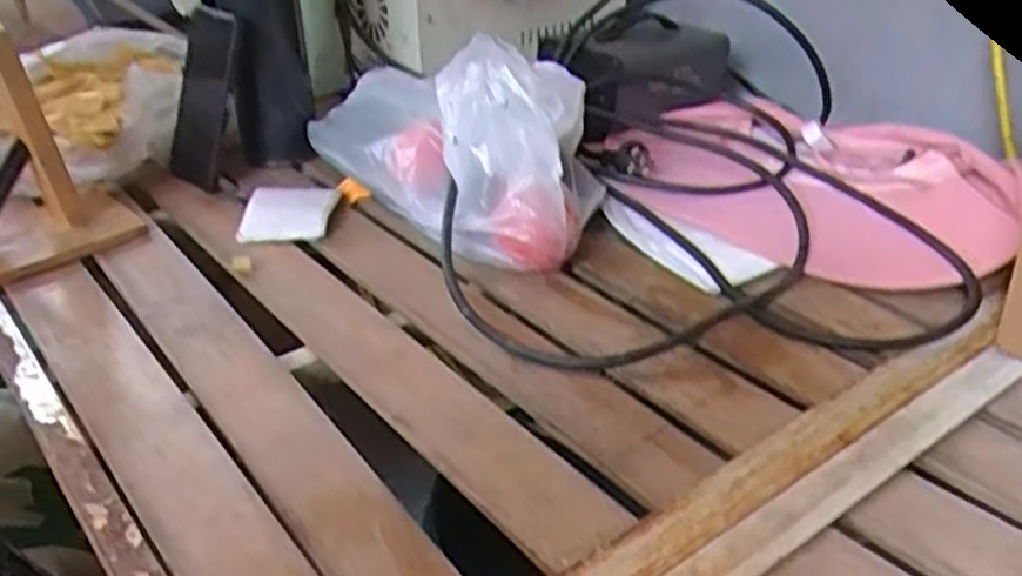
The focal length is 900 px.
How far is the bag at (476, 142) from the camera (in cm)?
76.1
